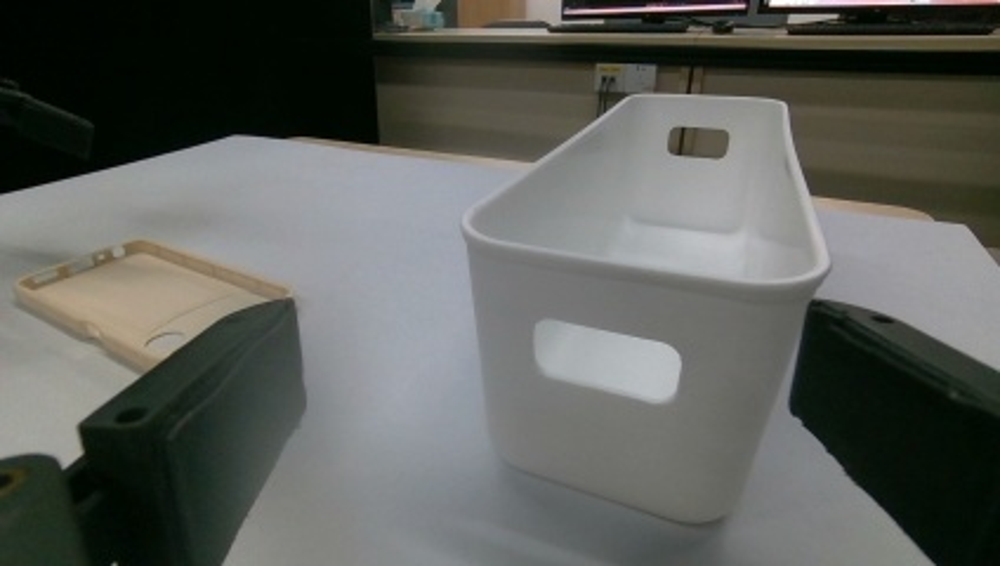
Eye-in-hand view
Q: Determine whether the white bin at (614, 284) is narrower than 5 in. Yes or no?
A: yes
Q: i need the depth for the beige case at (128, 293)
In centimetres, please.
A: 31.1 cm
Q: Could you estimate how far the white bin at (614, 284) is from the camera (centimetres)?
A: 12.7 cm
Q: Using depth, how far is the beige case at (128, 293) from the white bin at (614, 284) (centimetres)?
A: 31.5 cm
